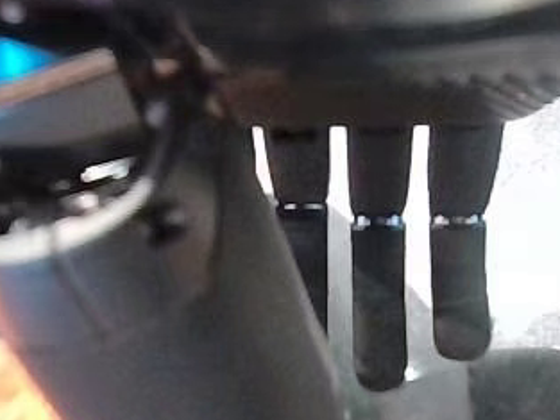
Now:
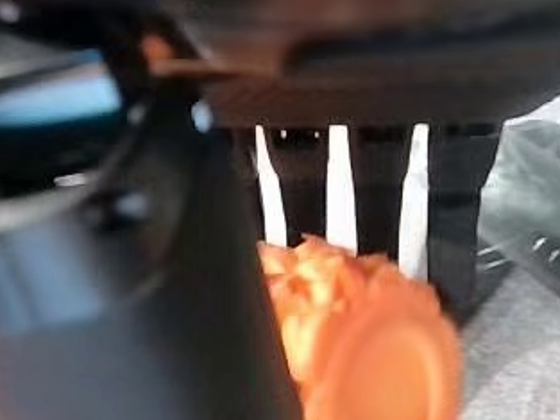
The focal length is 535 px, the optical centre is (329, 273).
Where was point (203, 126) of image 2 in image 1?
on the gripper
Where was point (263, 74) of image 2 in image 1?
on the gripper
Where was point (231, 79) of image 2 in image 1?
on the gripper
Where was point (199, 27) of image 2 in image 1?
on the gripper
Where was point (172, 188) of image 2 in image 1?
on the gripper
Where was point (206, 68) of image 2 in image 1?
on the gripper
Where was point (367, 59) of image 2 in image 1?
on the gripper
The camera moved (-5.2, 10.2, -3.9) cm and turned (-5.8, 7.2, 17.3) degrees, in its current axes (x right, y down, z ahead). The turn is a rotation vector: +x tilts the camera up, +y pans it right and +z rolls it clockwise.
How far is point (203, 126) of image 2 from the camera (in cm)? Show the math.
Match in image 1: it moves with the camera, so can't triangulate
Depth ≈ 5.3 cm
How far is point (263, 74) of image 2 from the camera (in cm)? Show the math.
Match in image 1: it moves with the camera, so can't triangulate
Depth ≈ 5.6 cm
